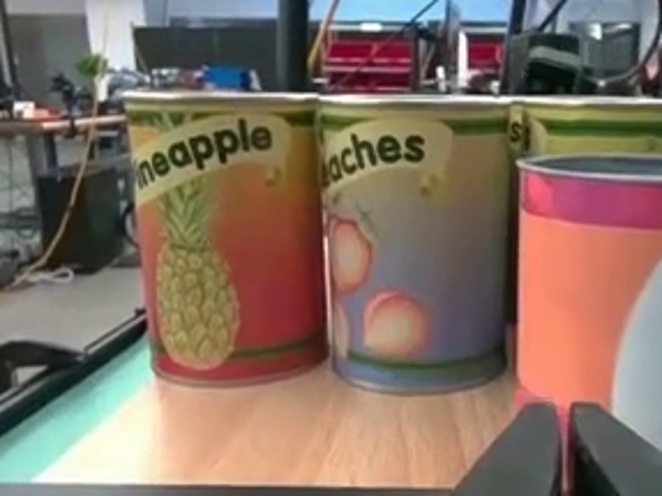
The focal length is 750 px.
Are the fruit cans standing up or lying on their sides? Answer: Standing upright
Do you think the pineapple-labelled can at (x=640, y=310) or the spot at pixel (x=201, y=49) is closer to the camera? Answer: pineapple-labelled can at (x=640, y=310)
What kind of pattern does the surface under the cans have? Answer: It has a light brown wood-grain pattern.
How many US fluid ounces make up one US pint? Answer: One US pint is 16 US fluid ounces.
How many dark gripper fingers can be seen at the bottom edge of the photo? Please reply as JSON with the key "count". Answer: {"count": 2}
